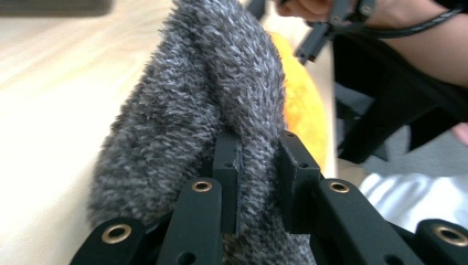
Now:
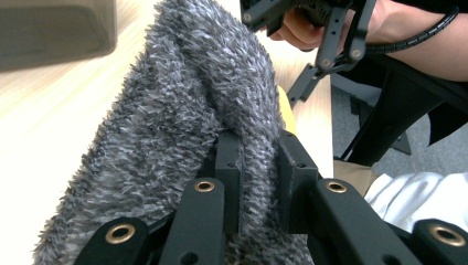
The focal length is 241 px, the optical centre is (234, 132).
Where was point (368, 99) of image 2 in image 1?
[353, 105]
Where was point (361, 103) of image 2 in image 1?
[346, 108]
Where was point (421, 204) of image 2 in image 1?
[414, 203]
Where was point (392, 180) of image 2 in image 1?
[382, 179]
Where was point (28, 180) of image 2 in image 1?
out of view
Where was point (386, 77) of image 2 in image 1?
[384, 77]
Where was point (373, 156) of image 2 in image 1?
[362, 156]
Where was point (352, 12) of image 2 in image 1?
out of view
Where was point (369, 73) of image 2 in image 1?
[356, 79]
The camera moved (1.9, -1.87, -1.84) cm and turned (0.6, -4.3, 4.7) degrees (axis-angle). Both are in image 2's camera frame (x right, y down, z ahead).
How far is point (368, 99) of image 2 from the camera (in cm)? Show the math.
Match in image 1: (353, 105)
Lens distortion: small
With the camera's turn undone = (353, 105) rotated by (-0.6, 4.3, -4.7) degrees = (374, 96)
Shift in x = 374 − 368 = 6 px, too small to triangulate
Estimated depth ≈ 146.7 cm
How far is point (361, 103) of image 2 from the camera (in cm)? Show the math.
Match in image 1: (346, 108)
Lens distortion: small
With the camera's turn undone = (346, 108) rotated by (-0.6, 4.3, -4.7) degrees = (366, 99)
Shift in x = 366 − 361 = 5 px, too small to triangulate
Estimated depth ≈ 151.7 cm
